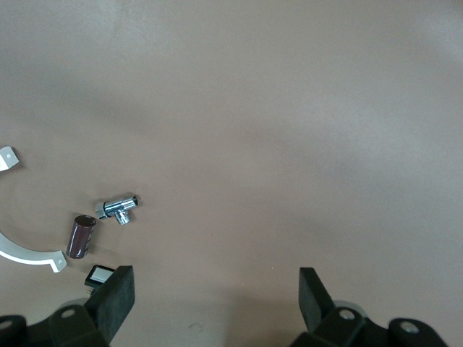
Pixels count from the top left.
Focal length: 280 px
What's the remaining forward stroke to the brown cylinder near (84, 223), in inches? Still 9.6 in.
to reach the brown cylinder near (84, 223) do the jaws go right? No.
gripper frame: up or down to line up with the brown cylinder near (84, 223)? Go down.
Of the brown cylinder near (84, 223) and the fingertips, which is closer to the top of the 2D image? The brown cylinder near (84, 223) is nearer the top of the 2D image than the fingertips.
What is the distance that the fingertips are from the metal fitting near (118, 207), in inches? It measures 11.4 in.
